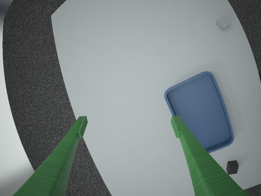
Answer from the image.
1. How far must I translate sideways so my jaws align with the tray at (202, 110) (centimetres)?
right by 21.4 cm
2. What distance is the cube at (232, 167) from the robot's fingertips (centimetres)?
42.3 cm
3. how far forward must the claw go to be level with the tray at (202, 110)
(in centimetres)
18.5 cm
